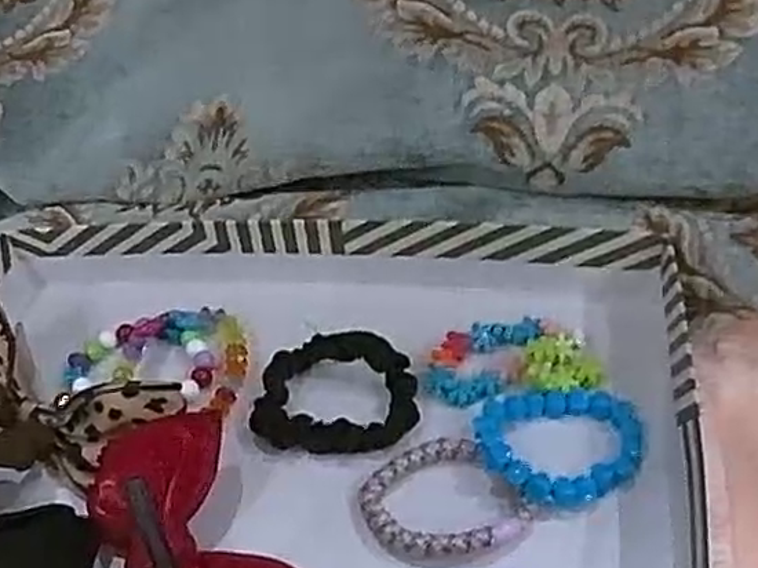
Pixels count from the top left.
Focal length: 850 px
the black scrunchie @ <283, 430> aperture needed: 64 millimeters
depth reading for the black scrunchie @ <283, 430>: 332 millimeters
